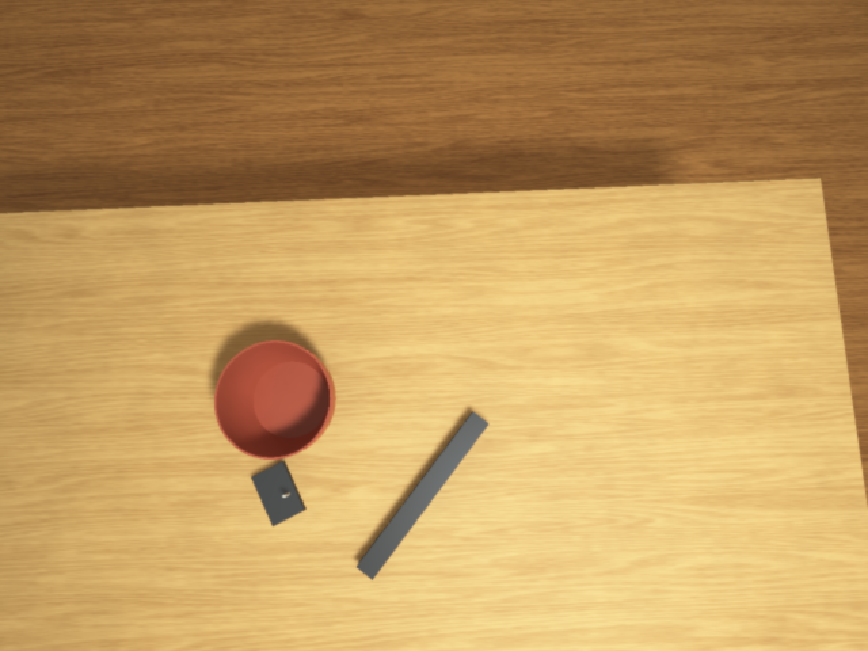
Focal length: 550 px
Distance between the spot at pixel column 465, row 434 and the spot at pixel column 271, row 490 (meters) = 0.29
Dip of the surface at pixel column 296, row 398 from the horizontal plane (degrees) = 0
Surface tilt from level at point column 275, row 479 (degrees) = 0
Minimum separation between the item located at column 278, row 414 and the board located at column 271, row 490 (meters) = 0.02
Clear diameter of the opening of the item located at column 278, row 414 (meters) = 0.15
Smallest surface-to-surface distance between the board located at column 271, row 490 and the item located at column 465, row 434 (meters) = 0.10
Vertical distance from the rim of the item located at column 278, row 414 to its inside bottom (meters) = 0.09
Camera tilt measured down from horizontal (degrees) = 82
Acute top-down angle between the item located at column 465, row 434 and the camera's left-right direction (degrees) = 52
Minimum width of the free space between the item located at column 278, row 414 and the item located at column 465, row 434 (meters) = 0.15
